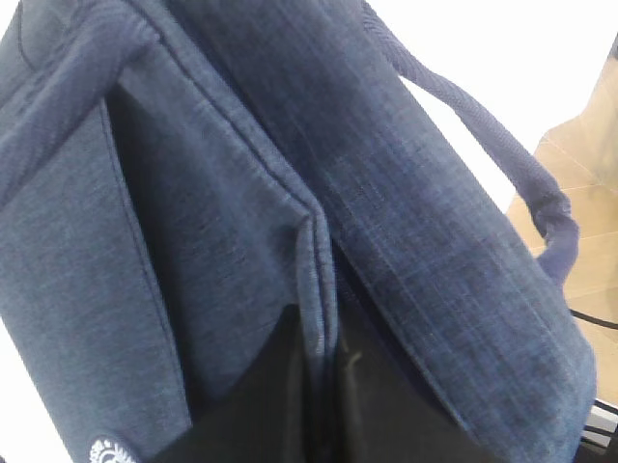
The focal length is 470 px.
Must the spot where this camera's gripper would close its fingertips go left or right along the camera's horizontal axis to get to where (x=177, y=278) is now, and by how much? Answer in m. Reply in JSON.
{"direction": "left", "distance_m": 0.039}

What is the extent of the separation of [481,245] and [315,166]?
0.04 m

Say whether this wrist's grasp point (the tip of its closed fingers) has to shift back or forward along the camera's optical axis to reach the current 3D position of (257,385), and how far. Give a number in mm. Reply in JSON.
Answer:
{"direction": "back", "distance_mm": 39}

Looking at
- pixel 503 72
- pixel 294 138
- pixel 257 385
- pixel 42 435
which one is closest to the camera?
pixel 257 385

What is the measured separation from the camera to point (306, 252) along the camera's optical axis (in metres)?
0.10

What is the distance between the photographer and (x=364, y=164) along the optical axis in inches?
4.21

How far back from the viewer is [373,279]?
0.11 metres

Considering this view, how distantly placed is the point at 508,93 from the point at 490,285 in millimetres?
325

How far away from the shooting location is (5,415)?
0.781 ft

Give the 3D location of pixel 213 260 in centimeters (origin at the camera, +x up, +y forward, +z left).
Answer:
(-1.2, 12.4, 2.5)

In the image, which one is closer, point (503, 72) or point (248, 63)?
point (248, 63)

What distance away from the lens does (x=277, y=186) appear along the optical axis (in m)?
0.10

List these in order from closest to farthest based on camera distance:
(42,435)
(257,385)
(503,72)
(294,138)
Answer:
1. (257,385)
2. (294,138)
3. (42,435)
4. (503,72)

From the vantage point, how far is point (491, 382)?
0.11m

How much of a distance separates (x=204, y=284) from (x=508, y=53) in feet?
1.19

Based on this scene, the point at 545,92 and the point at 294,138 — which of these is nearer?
the point at 294,138

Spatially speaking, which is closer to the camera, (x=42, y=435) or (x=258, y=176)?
(x=258, y=176)

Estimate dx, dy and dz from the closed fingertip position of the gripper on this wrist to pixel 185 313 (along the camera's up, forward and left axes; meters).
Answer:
(0.008, 0.012, 0.037)

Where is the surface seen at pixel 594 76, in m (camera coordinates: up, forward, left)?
(0.124, 0.428, -0.255)

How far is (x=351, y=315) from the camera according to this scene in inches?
4.15

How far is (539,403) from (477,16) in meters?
0.35

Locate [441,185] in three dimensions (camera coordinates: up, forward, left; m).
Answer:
(0.007, 0.107, -0.030)

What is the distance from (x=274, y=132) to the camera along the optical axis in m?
0.11

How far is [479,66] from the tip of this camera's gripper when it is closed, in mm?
330

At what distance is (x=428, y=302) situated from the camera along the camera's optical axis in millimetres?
107
